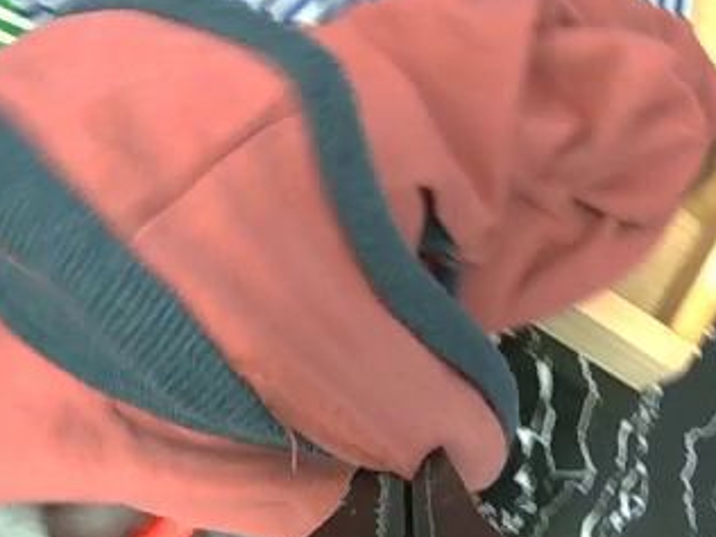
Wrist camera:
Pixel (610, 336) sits 0.397 metres from the camera.
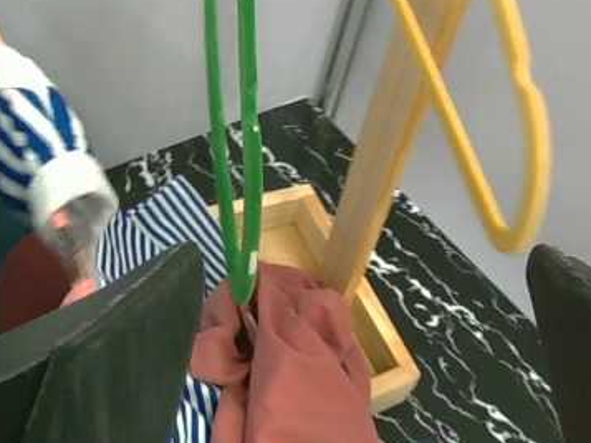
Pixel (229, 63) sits 0.725 metres from the camera.
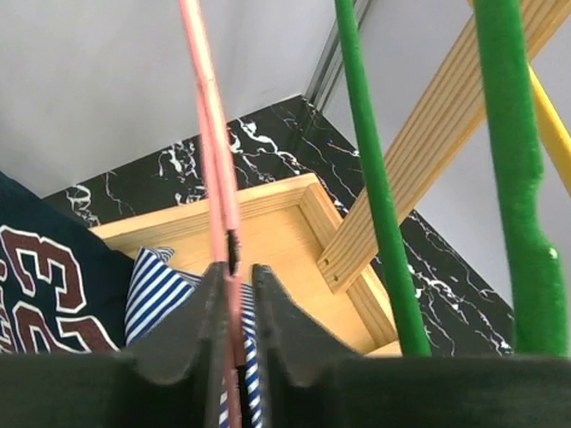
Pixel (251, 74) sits 0.621 metres from the camera.
